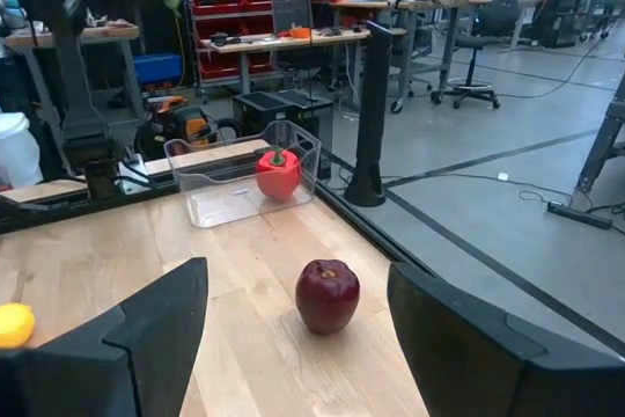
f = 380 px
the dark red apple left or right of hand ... Right.
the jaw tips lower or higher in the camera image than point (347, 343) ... Higher.
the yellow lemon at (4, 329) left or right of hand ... Left.
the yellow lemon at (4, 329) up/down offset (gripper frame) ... Down: 21 cm.
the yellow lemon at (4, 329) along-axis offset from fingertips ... 24 cm.
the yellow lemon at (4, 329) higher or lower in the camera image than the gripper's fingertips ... Lower.
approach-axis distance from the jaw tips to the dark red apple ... 24 cm.
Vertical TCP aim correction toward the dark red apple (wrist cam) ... Down.
